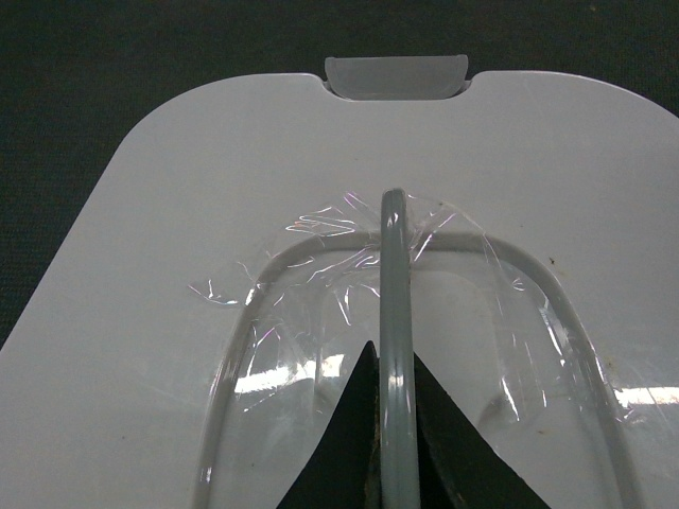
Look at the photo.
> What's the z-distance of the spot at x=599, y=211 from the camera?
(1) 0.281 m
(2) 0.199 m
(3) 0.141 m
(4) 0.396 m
3
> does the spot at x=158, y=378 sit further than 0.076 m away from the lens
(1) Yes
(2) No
1
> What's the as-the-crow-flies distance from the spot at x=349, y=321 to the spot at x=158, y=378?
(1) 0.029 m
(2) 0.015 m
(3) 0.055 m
3
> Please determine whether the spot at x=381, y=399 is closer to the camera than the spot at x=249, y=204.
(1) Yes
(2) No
1
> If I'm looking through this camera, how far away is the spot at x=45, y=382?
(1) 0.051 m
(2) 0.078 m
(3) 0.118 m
3
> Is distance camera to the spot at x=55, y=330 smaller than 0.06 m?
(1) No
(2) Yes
1
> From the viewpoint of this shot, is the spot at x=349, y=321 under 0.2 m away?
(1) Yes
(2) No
1
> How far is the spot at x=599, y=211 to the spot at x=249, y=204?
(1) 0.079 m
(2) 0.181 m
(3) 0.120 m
3
